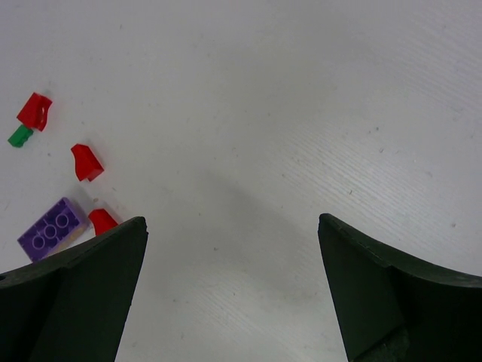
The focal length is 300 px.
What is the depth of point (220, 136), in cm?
27.5
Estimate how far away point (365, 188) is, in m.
0.256
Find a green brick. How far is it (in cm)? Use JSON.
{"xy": [22, 133], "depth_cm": 29.8}
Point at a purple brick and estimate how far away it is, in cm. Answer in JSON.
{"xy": [62, 224], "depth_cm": 27.5}
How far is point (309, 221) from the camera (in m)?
0.262
